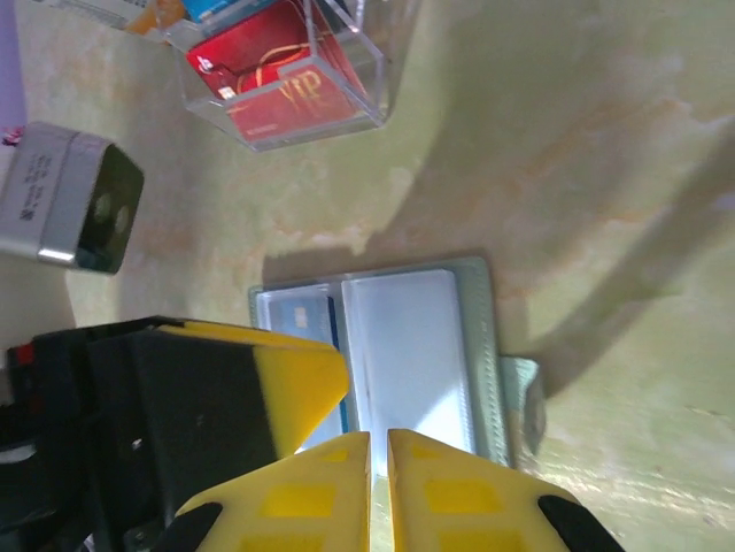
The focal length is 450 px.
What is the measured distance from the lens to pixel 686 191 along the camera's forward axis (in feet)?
0.455

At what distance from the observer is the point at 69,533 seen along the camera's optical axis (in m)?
0.119

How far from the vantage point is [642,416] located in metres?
0.151

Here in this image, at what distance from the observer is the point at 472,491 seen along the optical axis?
71 millimetres

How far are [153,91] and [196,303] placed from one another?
0.176 meters

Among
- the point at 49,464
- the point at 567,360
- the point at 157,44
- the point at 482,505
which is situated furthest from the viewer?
the point at 157,44

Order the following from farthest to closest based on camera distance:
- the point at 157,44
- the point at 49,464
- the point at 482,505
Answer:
the point at 157,44, the point at 49,464, the point at 482,505

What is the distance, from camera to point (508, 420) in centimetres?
18.2

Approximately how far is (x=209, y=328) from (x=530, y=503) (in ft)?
0.477

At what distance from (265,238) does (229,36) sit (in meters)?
0.112

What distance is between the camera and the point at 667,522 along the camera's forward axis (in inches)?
5.84

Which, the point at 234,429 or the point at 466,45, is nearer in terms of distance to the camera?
the point at 234,429

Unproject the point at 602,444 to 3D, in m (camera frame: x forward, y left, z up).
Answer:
(0.160, -0.084, -0.060)

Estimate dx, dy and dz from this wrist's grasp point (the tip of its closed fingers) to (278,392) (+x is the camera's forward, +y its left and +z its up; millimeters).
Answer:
(39, 29, 2)

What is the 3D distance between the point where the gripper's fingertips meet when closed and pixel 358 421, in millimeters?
136

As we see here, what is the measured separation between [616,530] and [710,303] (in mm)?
87

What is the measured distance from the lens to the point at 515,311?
17.8 centimetres

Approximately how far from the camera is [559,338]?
6.58 inches

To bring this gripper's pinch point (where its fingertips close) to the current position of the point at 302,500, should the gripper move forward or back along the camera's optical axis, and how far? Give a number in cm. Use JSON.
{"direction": "back", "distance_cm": 2.1}

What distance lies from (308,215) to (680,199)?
0.173 m

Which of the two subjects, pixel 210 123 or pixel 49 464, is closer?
pixel 49 464

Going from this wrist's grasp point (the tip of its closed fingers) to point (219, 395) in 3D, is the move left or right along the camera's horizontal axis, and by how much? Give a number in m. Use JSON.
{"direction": "left", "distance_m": 0.045}

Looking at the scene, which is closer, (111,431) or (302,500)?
(302,500)

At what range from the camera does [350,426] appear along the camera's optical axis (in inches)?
8.98

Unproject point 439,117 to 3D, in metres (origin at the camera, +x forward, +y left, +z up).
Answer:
(0.193, -0.030, 0.069)

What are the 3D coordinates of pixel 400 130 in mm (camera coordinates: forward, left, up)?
(206, -14, 67)

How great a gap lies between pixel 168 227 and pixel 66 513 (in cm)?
27.1
